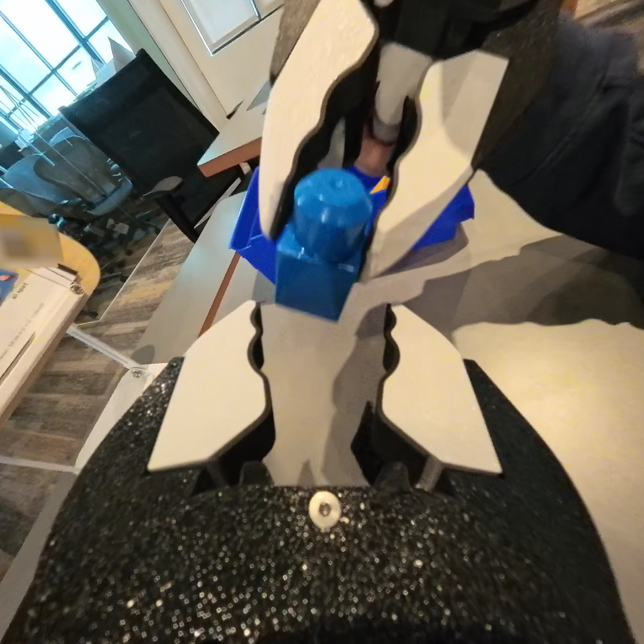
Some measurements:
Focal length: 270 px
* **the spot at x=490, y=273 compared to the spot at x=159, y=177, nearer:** The spot at x=490, y=273.
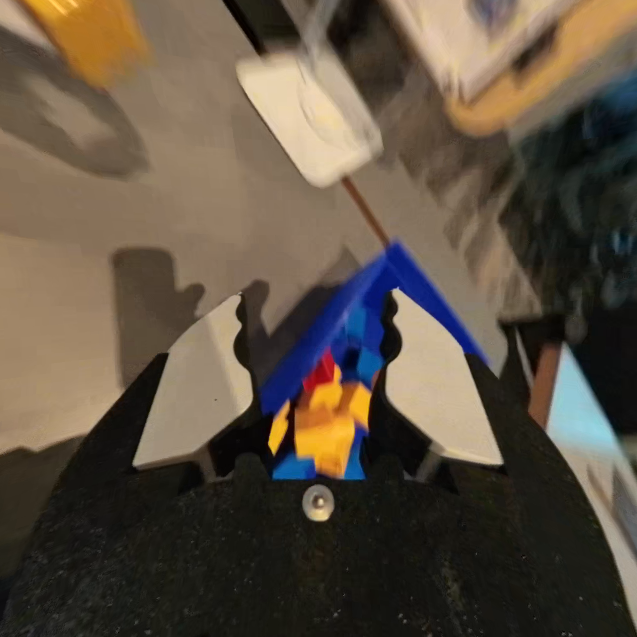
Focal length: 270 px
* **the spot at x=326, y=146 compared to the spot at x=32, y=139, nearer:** The spot at x=32, y=139.
